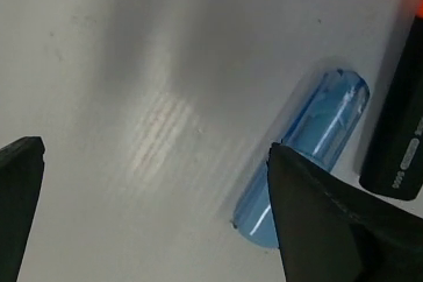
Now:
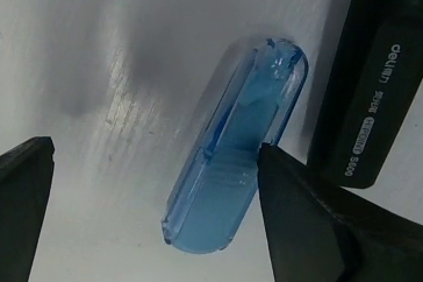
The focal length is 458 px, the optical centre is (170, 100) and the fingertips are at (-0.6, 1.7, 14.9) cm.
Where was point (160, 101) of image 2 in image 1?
[244, 115]
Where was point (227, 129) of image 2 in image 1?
[296, 137]
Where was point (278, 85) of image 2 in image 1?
[342, 105]
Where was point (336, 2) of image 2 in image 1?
[392, 46]
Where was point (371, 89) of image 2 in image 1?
[418, 115]
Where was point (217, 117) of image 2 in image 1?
[288, 125]
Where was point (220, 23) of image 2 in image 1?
[299, 55]
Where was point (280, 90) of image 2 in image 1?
[343, 109]
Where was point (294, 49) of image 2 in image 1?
[358, 79]
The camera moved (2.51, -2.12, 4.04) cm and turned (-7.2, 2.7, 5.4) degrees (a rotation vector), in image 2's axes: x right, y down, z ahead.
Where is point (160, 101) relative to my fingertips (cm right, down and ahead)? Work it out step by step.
Same point in image 1: (244, 115)
Lens distortion: small
Corrected for the turn = (244, 115) rotated by (7.2, -2.7, -5.4) degrees = (221, 51)
Shift in x = 221 − 160 = 61 px
Pixels from centre = 221 − 170 = 51 px
Depth = (focal length × move right − pixels from centre × move ahead) / shift = (458 × 2.51 − 51 × 4.04) / 61 = (1149.58 − 206.04) / 61 = 943.54 / 61 = 15.5 cm
Right of the camera = (x − centre x) × depth / focal length = (160 − 170) × 15.5 / 458 = -0.3 cm
Down from the camera = (y − centre y) × depth / focal length = (101 − 100) × 15.5 / 458 = 0.0 cm
From the fingertips = (right, down, depth) − fingertips = (-0.3, 0.0, 15.5) − (-0.6, 1.7, 14.9) = (0.3, -1.7, 0.6) cm
Between the fingers? no
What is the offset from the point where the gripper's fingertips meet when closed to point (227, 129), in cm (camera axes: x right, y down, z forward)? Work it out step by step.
Same point in image 1: (296, 137)
Lens distortion: small
Corrected for the turn = (296, 137) rotated by (7.2, -2.7, -5.4) degrees = (273, 68)
Shift in y = 68 − 129 = -61 px
Pixels from centre = 68 − 100 = -32 px
Depth = (focal length × move down − pixels from centre × move ahead) / shift = (458 × (-2.12) − (-32) × 4.04) / (-61) = (-970.96 − (-129.28)) / (-61) = -841.68 / (-61) = 13.8 cm
Right of the camera = (x − centre x) × depth / focal length = (227 − 170) × 13.8 / 458 = 1.7 cm
Down from the camera = (y − centre y) × depth / focal length = (129 − 100) × 13.8 / 458 = 0.9 cm
From the fingertips = (right, down, depth) − fingertips = (1.7, 0.9, 13.8) − (-0.6, 1.7, 14.9) = (2.3, -0.8, -1.1) cm
Between the fingers? maybe
